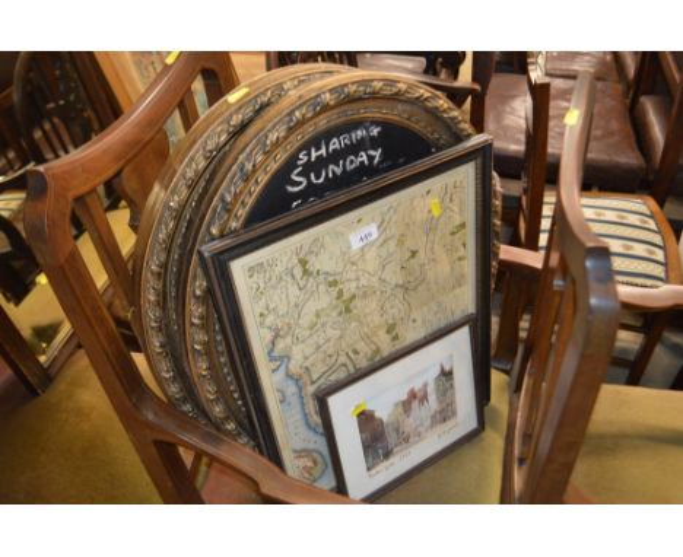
The image puts the upholstered chair cushion @ [604, 133] at a depth of 2.55m.
The straight-line distance between the framed map @ [350, 290] and the wooden chair @ [92, 306] is 0.38m.
Weighing the oval chalkboard @ [273, 187] against pixel [482, 374] for camera distance, the nearer is the oval chalkboard @ [273, 187].
distance from the upholstered chair cushion @ [604, 133] to the oval chalkboard @ [273, 187] is roughly 1.52m
The distance of pixel [342, 273] from pixel [431, 168] is about 0.20m.
